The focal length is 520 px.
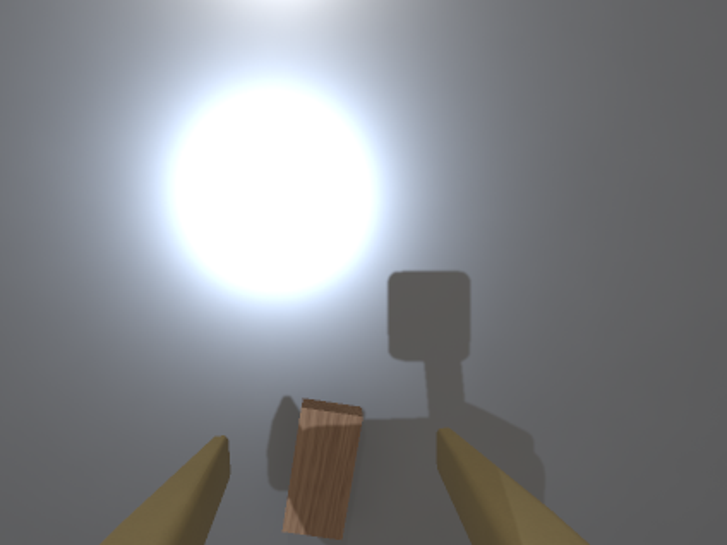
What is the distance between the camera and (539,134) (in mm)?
283

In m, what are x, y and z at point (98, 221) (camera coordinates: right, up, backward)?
(-0.141, 0.026, -0.270)

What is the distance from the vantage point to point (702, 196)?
0.954 feet

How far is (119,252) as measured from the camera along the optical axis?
0.892ft

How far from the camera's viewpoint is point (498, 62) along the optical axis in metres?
0.28

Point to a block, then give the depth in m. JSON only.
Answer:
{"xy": [323, 468], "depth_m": 0.269}

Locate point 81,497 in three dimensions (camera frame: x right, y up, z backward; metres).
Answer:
(-0.160, -0.127, -0.278)

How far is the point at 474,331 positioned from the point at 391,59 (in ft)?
0.49

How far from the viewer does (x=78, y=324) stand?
10.73 inches

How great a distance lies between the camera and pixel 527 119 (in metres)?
0.28

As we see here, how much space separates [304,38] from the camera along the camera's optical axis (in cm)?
27.2

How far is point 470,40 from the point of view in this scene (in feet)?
0.91
